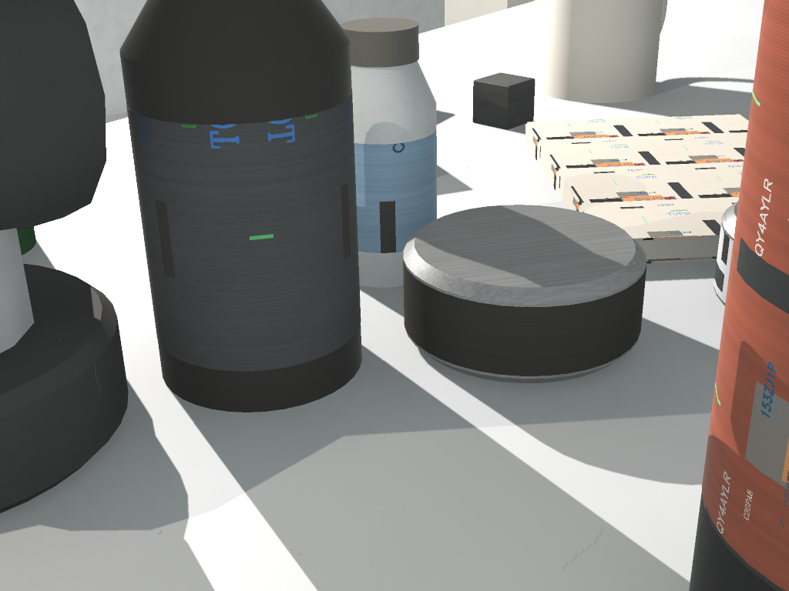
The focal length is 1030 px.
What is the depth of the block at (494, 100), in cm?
61.8
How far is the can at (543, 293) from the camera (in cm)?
34.9
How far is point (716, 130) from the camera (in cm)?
56.6
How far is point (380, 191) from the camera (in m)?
0.396
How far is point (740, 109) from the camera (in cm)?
64.8
